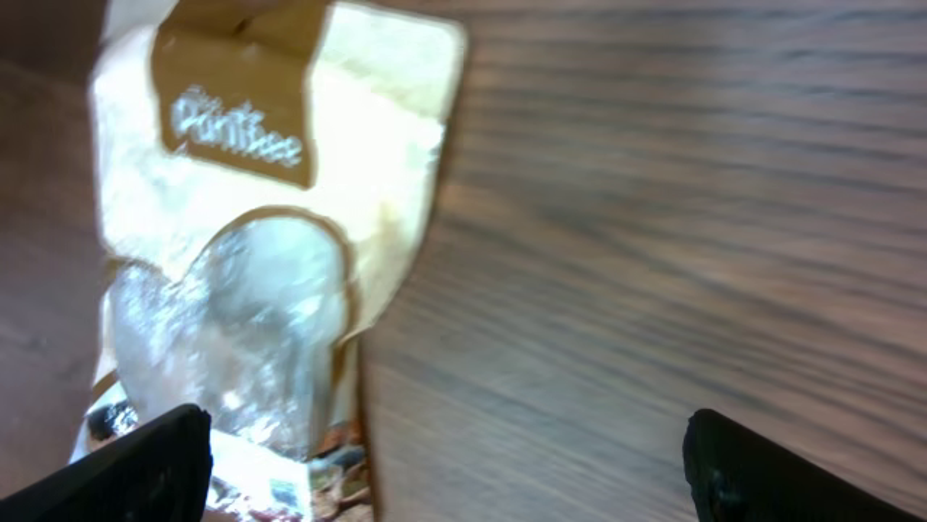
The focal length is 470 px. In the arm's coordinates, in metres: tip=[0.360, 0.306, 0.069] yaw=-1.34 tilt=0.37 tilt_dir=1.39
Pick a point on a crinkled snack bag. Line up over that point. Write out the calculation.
Crinkled snack bag: pixel (271, 106)
Spot straight below the gripper: (532, 303)
Error right in the picture ≈ -0.088 m
Error up in the picture ≈ 0.065 m
Picture right, in the arm's axes = (cos(yaw), sin(yaw)) = (cos(-1.34), sin(-1.34)) = (0.229, -0.973)
Picture up, in the arm's axes = (-sin(yaw), cos(yaw)) = (0.973, 0.229)
Move = error right × picture right + error up × picture up = -0.088 × (0.229, -0.973) + 0.065 × (0.973, 0.229) = (0.043, 0.101) m
New position = tip + move = (0.360, 0.306) + (0.043, 0.101) = (0.403, 0.407) m
Distance to move = √(0.043² + 0.101²) = 0.110 m
Lined up before the move (within 0.02 m)? 0.110 ≥ 0.02, so no
